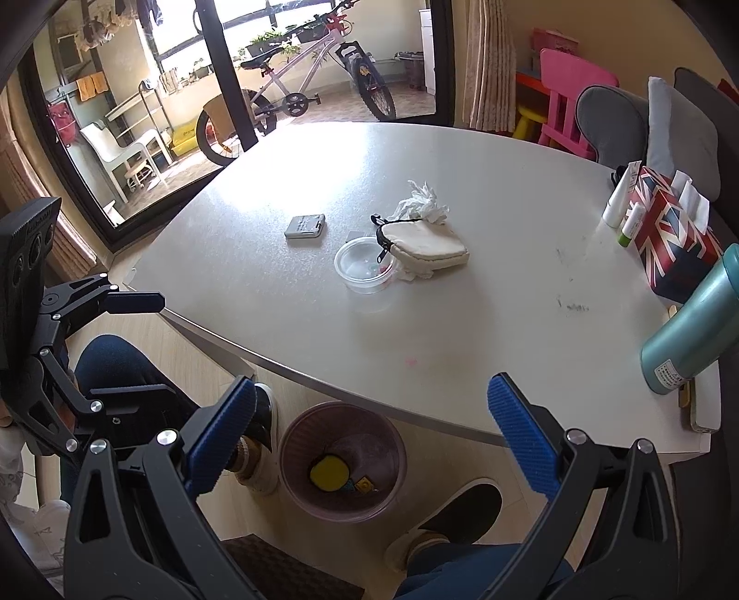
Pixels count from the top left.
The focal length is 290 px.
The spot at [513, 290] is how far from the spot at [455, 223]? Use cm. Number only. 11
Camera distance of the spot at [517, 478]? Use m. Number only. 0.49
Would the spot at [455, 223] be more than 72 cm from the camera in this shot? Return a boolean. false
